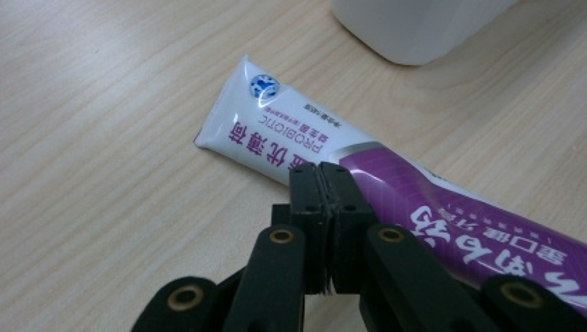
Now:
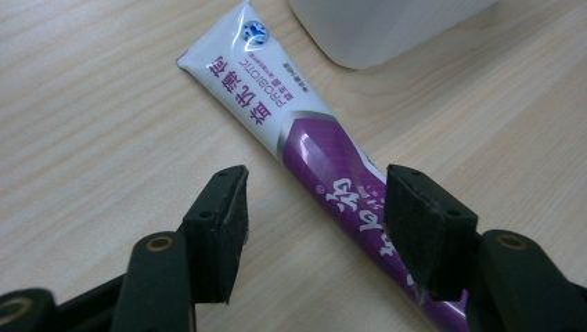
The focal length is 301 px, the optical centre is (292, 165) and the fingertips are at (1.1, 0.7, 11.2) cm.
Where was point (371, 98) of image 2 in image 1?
[443, 91]
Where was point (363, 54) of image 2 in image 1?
[424, 49]
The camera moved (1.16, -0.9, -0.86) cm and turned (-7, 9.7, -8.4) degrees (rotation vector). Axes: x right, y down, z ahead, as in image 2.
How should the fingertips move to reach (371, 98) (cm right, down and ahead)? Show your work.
Same point in image 1: (443, 91)
Lens distortion: small
With the camera's turn undone = (443, 91) rotated by (7, -9.7, 8.4) degrees = (399, 76)
Shift in x = 399 − 371 = 28 px
Pixels from centre = 399 − 292 = 107 px
Depth = (focal length × move right − pixels from centre × move ahead) ÷ shift = (301 × 1.16 − 107 × (-0.86)) ÷ 28 = (349.16 − (-92.02)) ÷ 28 = 441.18 ÷ 28 = 15.8 cm
Right of the camera = (x − centre x) × depth ÷ focal length = (371 − 292) × 15.8 ÷ 301 = 4.1 cm
Down from the camera = (y − centre y) × depth ÷ focal length = (98 − 165) × 15.8 ÷ 301 = -3.5 cm
From the fingertips = (right, down, depth) − fingertips = (4.1, -3.5, 15.8) − (1.1, 0.7, 11.2) = (3.0, -4.2, 4.6) cm
Between the fingers? no
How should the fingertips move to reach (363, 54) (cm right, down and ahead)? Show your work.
Same point in image 1: (424, 49)
Lens distortion: small
With the camera's turn undone = (424, 49) rotated by (7, -9.7, 8.4) degrees = (390, 31)
Shift in x = 390 − 363 = 27 px
Pixels from centre = 390 − 292 = 98 px
Depth = (focal length × move right − pixels from centre × move ahead) ÷ shift = (301 × 1.16 − 98 × (-0.86)) ÷ 27 = (349.16 − (-84.28)) ÷ 27 = 433.44 ÷ 27 = 16.1 cm
Right of the camera = (x − centre x) × depth ÷ focal length = (363 − 292) × 16.1 ÷ 301 = 3.8 cm
Down from the camera = (y − centre y) × depth ÷ focal length = (54 − 165) × 16.1 ÷ 301 = -5.9 cm
From the fingertips = (right, down, depth) − fingertips = (3.8, -5.9, 16.1) − (1.1, 0.7, 11.2) = (2.7, -6.6, 4.9) cm
Between the fingers? no
